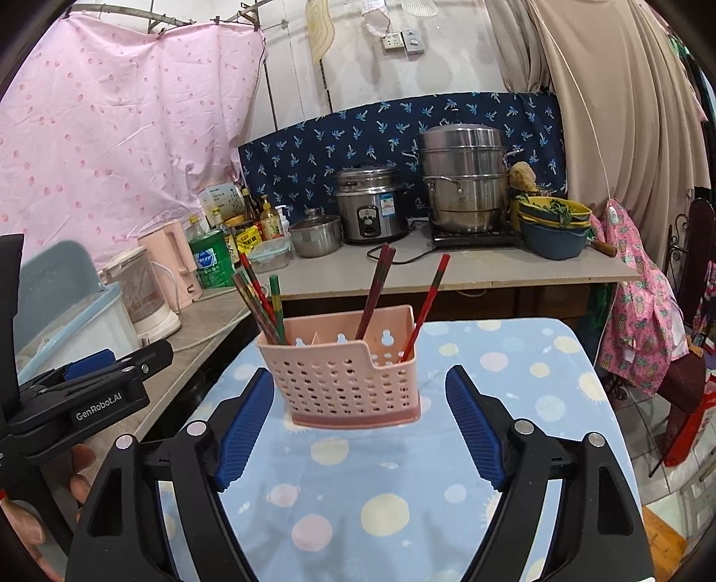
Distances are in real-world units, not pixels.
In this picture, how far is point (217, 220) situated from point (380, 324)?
2.834 feet

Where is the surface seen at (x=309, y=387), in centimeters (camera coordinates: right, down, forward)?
(-6.1, 10.6, 32.6)

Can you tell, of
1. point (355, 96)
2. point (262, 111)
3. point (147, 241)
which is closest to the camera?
point (147, 241)

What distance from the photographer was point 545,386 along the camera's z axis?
1.080 ft

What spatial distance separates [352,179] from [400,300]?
440mm

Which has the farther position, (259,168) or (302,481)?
(259,168)

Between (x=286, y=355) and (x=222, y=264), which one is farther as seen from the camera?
(x=222, y=264)

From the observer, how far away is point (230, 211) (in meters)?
1.089

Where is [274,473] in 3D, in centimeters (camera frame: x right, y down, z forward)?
(-11.1, 22.4, 29.6)

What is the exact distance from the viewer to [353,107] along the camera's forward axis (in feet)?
3.328

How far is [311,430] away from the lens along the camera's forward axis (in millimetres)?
357

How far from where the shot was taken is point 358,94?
0.980 m

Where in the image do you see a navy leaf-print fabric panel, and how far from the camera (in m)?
(402, 130), 0.939 m

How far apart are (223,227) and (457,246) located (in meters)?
0.830

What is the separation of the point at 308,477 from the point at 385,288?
446mm

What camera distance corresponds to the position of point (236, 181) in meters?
1.161

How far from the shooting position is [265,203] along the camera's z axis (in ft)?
3.429

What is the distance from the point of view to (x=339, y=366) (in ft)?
0.990
